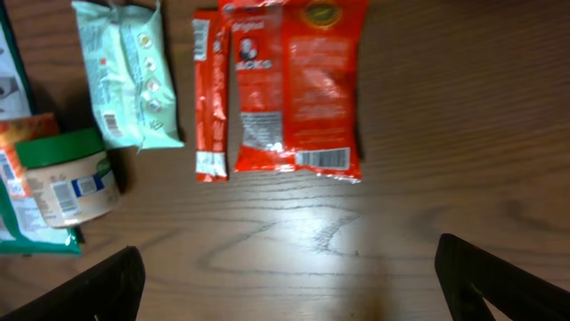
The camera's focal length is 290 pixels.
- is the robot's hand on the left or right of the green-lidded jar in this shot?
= right
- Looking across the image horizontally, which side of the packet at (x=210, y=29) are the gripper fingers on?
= right
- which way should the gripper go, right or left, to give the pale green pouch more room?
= right
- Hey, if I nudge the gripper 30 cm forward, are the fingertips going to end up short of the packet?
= No
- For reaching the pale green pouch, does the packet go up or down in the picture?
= down
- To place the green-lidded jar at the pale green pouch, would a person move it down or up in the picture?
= up
